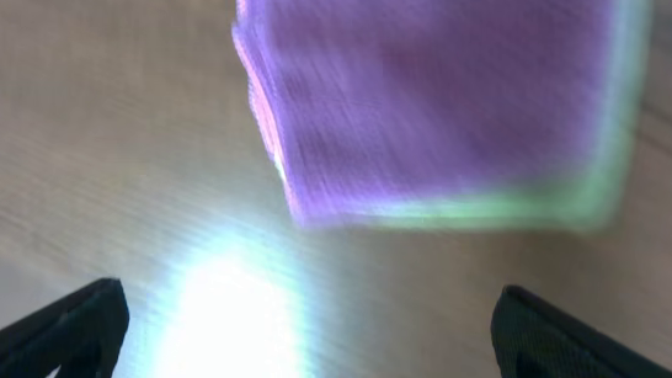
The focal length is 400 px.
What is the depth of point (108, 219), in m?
0.238
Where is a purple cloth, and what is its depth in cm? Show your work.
Position in the image: (422, 43)
Edge pixels: (251, 80), (604, 80)
Size in the image = 604 - 251 = 353 px
Real size: about 19.2 cm
Depth = focal length * real size / size in the image = 400 * 19.2 / 353 = 21.8 cm
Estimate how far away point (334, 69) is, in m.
0.210
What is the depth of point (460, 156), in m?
0.203
